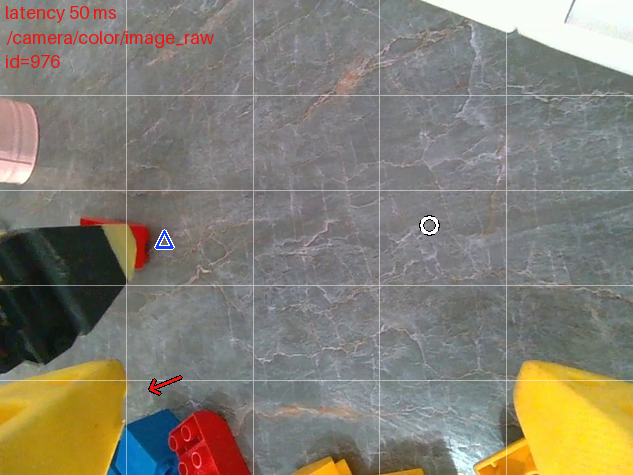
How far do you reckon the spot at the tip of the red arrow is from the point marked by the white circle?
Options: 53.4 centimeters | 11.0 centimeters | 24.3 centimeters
24.3 centimeters
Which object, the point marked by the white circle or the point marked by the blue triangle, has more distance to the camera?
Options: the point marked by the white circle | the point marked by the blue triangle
the point marked by the blue triangle
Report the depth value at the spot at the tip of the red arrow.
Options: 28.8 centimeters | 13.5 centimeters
28.8 centimeters
